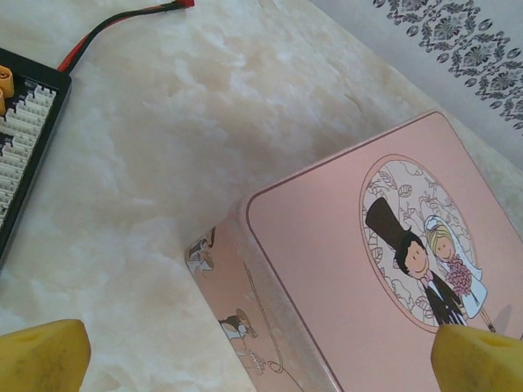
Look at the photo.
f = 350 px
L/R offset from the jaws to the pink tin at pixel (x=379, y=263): 2.5 inches right.
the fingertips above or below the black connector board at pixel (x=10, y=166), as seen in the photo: Below.
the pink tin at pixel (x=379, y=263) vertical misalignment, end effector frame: 1.6 inches down.
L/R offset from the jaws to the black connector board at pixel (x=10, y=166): 5.3 inches left.
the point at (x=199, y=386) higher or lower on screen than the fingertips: Lower.
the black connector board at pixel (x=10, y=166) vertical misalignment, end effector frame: 0.5 inches up.
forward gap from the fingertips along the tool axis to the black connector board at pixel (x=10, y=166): 4.0 inches.
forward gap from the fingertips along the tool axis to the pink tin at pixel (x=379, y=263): 3.8 inches.
